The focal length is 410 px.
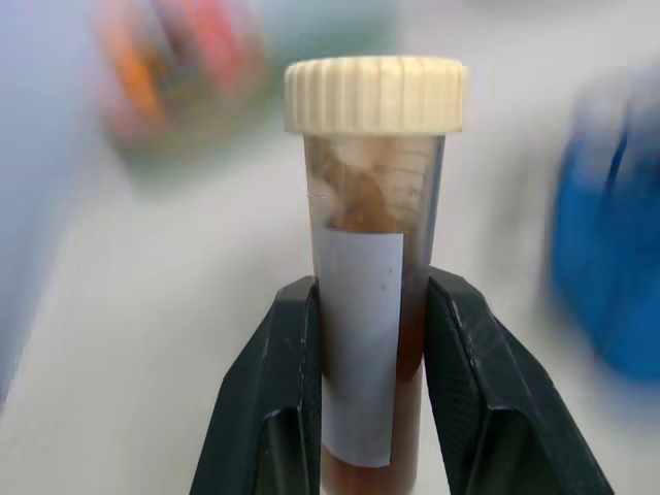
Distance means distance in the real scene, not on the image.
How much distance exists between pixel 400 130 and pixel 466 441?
5.0cm

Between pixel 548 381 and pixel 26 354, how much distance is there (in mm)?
371

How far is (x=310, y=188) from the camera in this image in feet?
0.251

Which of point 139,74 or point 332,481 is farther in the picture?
point 139,74

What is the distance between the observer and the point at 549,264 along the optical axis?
21.1 cm

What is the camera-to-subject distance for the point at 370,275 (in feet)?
0.241

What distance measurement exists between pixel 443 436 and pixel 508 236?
18.2 cm

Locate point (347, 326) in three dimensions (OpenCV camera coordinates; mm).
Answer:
(3, 15, 78)

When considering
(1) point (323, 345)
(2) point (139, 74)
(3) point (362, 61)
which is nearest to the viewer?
(3) point (362, 61)

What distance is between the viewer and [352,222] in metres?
0.071

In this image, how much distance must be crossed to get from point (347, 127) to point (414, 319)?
38 mm

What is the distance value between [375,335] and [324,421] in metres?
0.028

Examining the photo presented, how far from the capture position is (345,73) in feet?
0.208

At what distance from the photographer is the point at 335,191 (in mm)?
71

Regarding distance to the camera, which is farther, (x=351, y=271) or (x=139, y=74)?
(x=139, y=74)

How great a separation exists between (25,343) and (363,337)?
35.1 cm

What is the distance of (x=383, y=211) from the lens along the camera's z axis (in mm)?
69

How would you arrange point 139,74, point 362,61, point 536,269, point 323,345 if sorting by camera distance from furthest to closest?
point 139,74, point 536,269, point 323,345, point 362,61

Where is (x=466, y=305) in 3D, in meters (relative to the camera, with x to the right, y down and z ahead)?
(0.024, 0.010, 0.072)

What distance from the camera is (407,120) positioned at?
0.212 ft

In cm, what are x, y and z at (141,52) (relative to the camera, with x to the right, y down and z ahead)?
(-20.2, -21.2, 43.3)

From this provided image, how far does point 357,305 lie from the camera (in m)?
0.076
